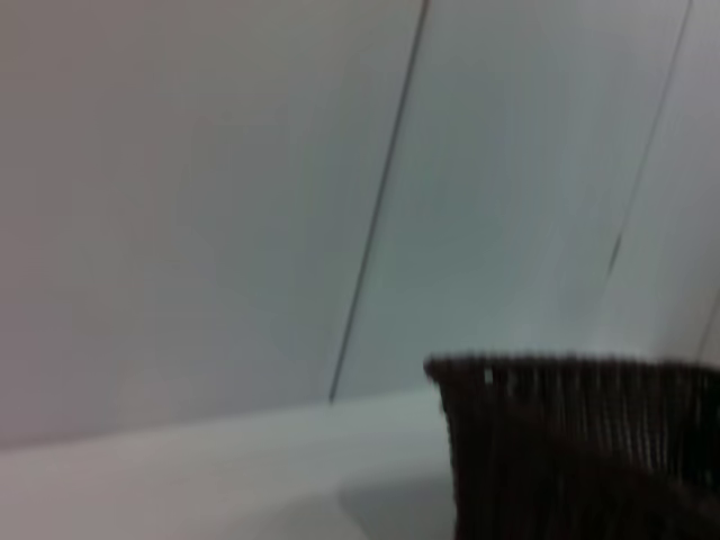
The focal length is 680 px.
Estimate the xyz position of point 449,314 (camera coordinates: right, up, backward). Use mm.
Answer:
(88, -38, -623)

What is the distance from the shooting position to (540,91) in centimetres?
58.3

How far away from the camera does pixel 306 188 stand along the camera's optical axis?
0.489 m

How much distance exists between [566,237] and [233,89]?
38.7 cm

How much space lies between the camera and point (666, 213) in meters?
0.769

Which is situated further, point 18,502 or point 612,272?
point 612,272

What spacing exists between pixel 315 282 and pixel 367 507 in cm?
16.7

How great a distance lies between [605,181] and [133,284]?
469mm

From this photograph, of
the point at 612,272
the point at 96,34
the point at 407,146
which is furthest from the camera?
the point at 612,272

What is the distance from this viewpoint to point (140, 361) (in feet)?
1.515

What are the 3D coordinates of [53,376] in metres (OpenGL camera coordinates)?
(-0.186, -0.064, -0.430)

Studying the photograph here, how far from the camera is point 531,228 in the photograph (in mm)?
644

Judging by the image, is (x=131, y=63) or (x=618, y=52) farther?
(x=618, y=52)

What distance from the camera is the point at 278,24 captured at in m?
0.435

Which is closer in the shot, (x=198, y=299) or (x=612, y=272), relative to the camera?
(x=198, y=299)

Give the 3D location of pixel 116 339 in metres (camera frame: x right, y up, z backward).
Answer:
(-0.153, -0.043, -0.446)

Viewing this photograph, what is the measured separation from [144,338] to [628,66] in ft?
1.607

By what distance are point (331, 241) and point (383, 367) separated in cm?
14.1

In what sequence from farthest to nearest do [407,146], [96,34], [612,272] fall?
[612,272] > [407,146] > [96,34]

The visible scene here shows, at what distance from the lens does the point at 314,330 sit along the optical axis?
0.540 metres

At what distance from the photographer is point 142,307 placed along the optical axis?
17.67 inches

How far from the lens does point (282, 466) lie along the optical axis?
1.578 feet
